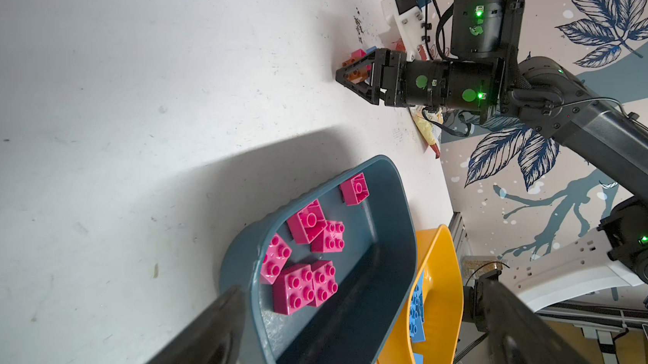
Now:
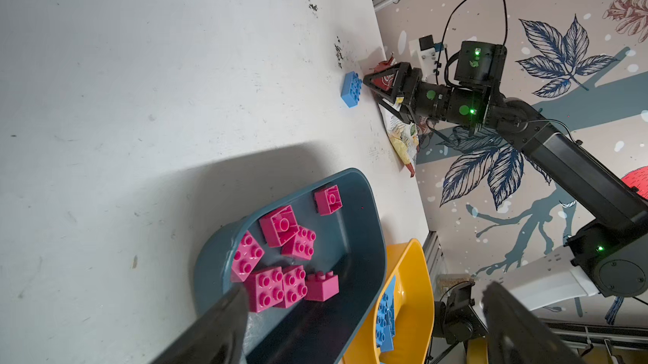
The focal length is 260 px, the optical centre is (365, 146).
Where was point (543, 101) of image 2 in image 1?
[586, 71]
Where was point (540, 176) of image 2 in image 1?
[577, 156]
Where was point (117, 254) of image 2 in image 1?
[136, 264]
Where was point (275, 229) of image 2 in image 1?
[302, 225]
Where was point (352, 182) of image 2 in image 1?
[380, 170]
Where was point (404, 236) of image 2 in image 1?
[430, 221]
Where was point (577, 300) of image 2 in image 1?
[614, 288]
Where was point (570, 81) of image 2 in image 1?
[621, 47]
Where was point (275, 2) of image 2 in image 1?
out of view
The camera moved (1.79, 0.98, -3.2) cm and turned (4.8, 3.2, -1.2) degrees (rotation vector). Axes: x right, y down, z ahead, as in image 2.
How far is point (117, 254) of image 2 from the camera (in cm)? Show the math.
Same point in image 1: (136, 264)
Lens distortion: small, but non-square pixels can throw off triangulation
Estimated depth ≈ 18.3 cm
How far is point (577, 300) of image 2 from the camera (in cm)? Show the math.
Same point in image 1: (614, 288)
Lens distortion: small, but non-square pixels can throw off triangulation
Estimated depth ≈ 70.7 cm
